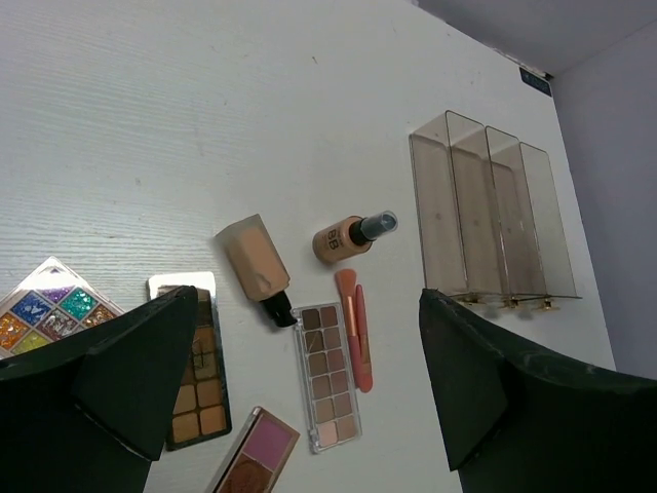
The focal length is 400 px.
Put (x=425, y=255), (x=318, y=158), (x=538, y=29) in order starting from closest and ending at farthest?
(x=318, y=158) → (x=425, y=255) → (x=538, y=29)

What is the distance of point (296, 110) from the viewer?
436mm

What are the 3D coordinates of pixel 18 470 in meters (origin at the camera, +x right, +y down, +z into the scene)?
(-0.050, 0.037, 0.067)

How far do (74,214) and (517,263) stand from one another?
53.4 cm

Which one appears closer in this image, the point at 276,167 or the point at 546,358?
the point at 546,358

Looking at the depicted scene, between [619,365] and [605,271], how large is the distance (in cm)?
17.1

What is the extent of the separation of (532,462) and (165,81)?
15.41 inches

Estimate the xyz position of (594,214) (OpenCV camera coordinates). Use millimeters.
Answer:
(533, -71, 776)

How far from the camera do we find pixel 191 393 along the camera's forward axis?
0.31m

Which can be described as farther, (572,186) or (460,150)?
(572,186)

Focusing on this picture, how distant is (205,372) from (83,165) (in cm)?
18.7

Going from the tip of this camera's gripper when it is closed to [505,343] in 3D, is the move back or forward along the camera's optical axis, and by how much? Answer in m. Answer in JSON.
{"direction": "back", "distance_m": 0.058}

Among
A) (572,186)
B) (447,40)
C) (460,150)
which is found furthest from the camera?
(572,186)

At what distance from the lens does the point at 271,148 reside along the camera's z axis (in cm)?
40.8

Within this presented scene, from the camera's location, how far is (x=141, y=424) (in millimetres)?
105

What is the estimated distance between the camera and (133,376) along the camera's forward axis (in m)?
0.10

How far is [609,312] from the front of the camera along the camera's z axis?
0.74 meters

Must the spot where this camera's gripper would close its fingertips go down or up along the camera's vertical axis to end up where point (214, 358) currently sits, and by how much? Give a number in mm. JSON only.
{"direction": "down", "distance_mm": 71}

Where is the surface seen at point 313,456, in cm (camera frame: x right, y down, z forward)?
(-0.6, 18.4, 35.7)

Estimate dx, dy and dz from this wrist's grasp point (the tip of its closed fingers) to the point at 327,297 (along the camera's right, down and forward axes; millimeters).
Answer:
(13, 30, 255)

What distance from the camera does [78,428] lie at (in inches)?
3.08

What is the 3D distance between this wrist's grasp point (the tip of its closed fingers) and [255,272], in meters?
0.19

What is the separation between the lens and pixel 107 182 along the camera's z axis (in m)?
0.32

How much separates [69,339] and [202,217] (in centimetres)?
26.7

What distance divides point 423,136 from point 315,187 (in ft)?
0.66

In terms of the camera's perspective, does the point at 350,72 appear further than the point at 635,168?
No

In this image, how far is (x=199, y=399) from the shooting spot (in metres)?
0.31
